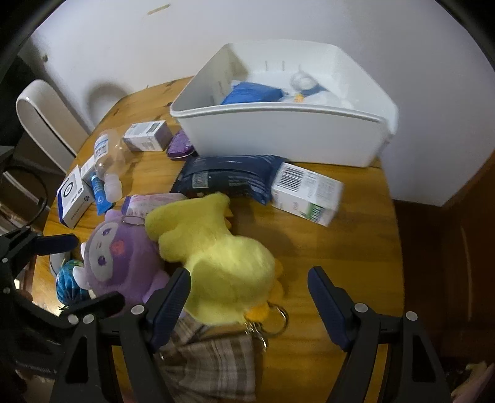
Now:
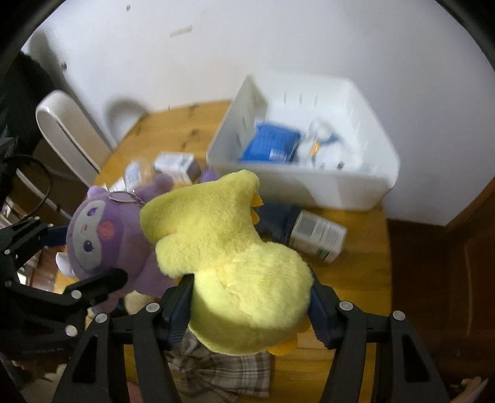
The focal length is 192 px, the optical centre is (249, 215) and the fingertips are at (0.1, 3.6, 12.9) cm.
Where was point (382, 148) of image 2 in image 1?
[375, 95]
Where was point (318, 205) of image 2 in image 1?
[304, 160]
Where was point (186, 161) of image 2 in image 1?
[155, 127]
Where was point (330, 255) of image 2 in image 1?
[324, 213]
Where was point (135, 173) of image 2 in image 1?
[103, 145]
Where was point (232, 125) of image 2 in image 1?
[205, 83]
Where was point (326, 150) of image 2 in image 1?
[311, 98]
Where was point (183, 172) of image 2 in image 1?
[152, 137]
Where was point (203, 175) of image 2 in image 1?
[174, 138]
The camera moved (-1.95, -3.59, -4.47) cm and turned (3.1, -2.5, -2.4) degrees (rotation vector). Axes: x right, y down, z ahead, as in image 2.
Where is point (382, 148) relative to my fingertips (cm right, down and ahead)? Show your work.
Same point in image 1: (375, 95)
Lens distortion: too large to triangulate
Depth ≈ 22.1 cm
Right of the camera ≈ 19.7 cm
Down from the camera ≈ -10.0 cm
From the fingertips = (right, down, depth) - fingertips = (19.7, -10.0, 22.1) - (0.1, 3.6, 12.9) = (19.6, -13.6, 9.2) cm
Between the fingers? no
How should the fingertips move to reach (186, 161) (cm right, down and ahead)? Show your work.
Same point in image 1: (155, 127)
Lens distortion: too large to triangulate
Depth ≈ 30.5 cm
Right of the camera ≈ -10.8 cm
Down from the camera ≈ -9.1 cm
From the fingertips = (right, down, depth) - fingertips = (-10.8, -9.1, 30.5) - (0.1, 3.6, 12.9) = (-10.9, -12.7, 17.6) cm
Between the fingers? no
